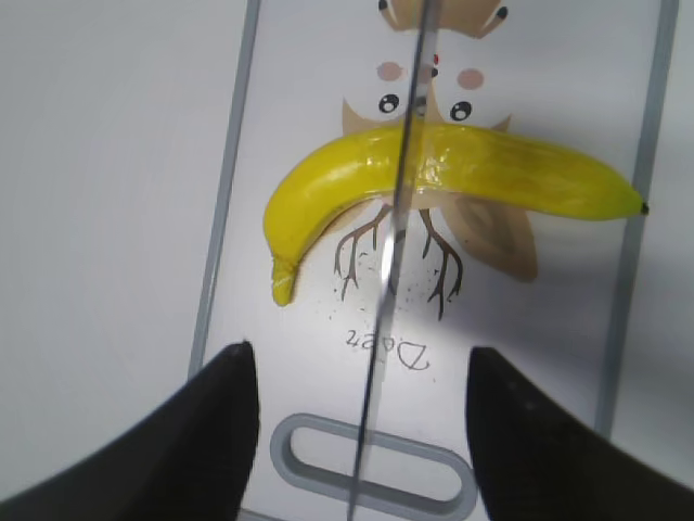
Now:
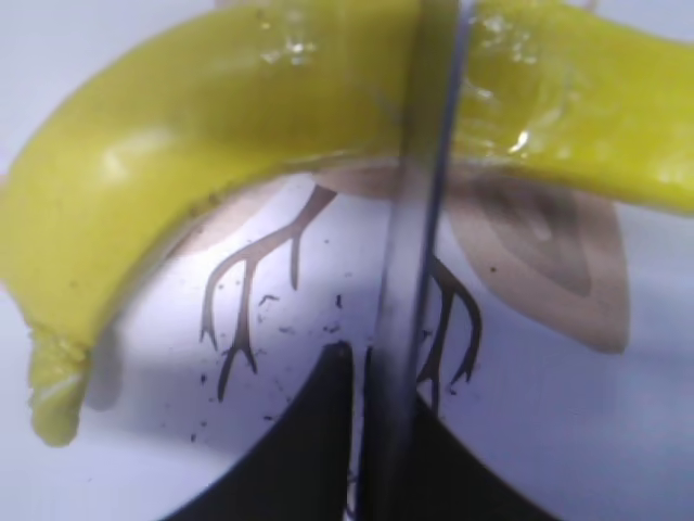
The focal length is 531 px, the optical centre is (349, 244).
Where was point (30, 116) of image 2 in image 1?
[271, 178]
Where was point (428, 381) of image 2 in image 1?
[438, 295]
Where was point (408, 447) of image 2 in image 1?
on the gripper
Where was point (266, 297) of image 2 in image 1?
[362, 253]
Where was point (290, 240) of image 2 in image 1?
[372, 228]
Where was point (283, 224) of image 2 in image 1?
[369, 221]
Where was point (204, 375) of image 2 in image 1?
[335, 288]
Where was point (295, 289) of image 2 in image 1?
[375, 250]
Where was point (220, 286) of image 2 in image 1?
[342, 248]
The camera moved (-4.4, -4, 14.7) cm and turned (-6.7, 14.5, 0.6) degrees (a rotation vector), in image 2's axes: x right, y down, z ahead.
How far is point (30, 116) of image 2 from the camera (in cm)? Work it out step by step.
Match in image 1: (271, 178)
Lens distortion: small
Without the rotation = (271, 178) rotated by (6.7, -14.5, -0.6) degrees = (120, 108)
Parallax in x = 120 - 30 = 90 px
Pixels from centre = 120 - 349 = -229 px
Depth = (focal length * move right - pixels from centre * move ahead) / parallax = (531 * (-4.4) - (-229) * 14.7) / 90 = (-2336.4 - (-3366.3)) / 90 = 1029.9 / 90 = 11.4 cm
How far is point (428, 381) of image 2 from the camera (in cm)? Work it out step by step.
Match in image 1: (438, 295)
Lens distortion: small
Without the rotation = (438, 295) rotated by (6.7, -14.5, -0.6) degrees = (303, 232)
Parallax in y = 232 - 381 = -149 px
Pixels from centre = 232 - 244 = -12 px
Depth = (focal length * move down - pixels from centre * move ahead) / parallax = (531 * (-4) - (-12) * 14.7) / (-149) = (-2124 - (-176.4)) / (-149) = -1947.6 / (-149) = 13.1 cm
